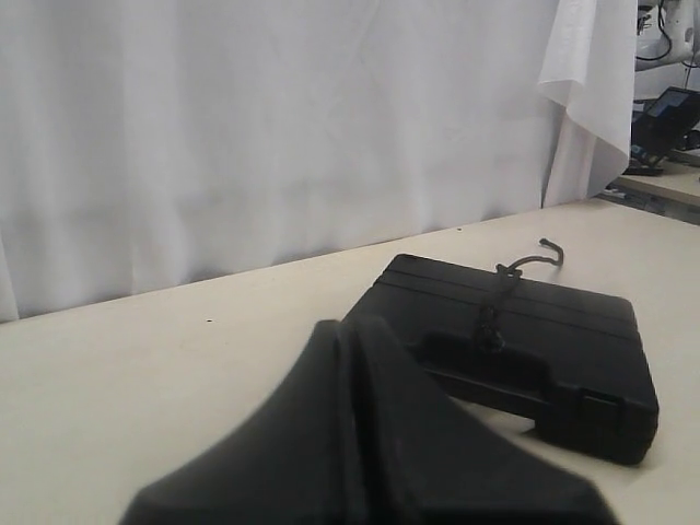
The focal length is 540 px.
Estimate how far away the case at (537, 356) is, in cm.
46.7
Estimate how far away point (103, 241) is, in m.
0.65
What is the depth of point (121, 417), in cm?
46.2
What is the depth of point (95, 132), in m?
0.60
